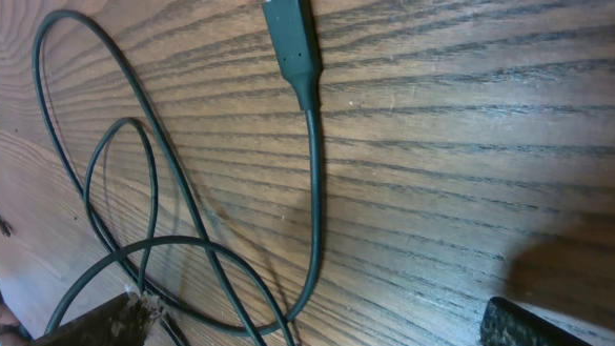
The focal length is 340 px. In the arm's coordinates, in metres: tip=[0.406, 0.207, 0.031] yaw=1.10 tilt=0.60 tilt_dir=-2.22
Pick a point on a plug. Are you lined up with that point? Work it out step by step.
Plug: at (299, 47)
Where the gripper would land, going straight down: (377, 255)
Offset right in the picture ≈ -0.028 m
Offset up in the picture ≈ 0.071 m
Picture right, in the arm's axes = (cos(yaw), sin(yaw)) = (cos(1.10), sin(1.10)) = (0.454, 0.891)
Picture up, in the arm's axes = (-sin(yaw), cos(yaw)) = (-0.891, 0.454)
Move = offset right × picture right + offset up × picture up = -0.028 × (0.454, 0.891) + 0.071 × (-0.891, 0.454) = (-0.076, 0.007) m
New position = tip + move = (0.406, 0.207) + (-0.076, 0.007) = (0.330, 0.214) m
Distance to move = √((-0.076)² + 0.007²) = 0.076 m
Lined up (within 0.02 m)? 0.076 ≥ 0.02, so no
